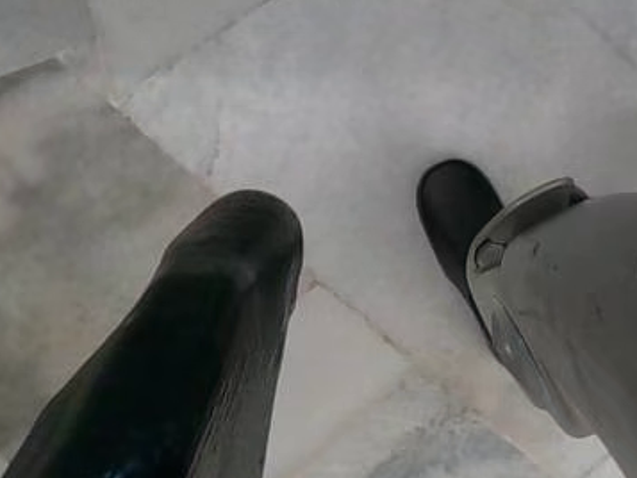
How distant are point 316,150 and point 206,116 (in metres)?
0.095

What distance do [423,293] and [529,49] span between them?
22.5 centimetres

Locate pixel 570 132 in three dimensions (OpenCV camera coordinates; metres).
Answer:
(0.214, -0.090, 0.587)

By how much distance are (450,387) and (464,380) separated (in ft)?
0.046

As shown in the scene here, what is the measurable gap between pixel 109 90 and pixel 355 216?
22.5 centimetres

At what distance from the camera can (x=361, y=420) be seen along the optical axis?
62.8cm

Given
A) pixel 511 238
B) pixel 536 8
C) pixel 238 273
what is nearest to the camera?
pixel 238 273

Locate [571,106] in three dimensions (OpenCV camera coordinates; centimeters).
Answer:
(21.4, -11.2, 58.3)

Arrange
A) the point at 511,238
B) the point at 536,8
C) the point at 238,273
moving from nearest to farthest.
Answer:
the point at 238,273 → the point at 511,238 → the point at 536,8

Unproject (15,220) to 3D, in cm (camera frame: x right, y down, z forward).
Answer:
(-24.7, -1.6, 62.7)

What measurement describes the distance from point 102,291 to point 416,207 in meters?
0.271

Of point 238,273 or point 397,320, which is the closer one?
point 238,273

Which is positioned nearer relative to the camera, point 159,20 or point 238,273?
point 238,273

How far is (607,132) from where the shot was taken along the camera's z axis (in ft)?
1.923

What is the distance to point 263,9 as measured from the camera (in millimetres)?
595

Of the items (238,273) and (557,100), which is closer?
(238,273)

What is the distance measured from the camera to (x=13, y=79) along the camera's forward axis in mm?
614

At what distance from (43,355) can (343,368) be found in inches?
9.92

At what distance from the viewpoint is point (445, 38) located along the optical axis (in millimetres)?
577

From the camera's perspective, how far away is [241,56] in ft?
1.973

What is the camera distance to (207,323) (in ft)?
0.224

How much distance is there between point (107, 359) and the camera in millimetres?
66

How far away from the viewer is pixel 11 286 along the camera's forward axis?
637 mm
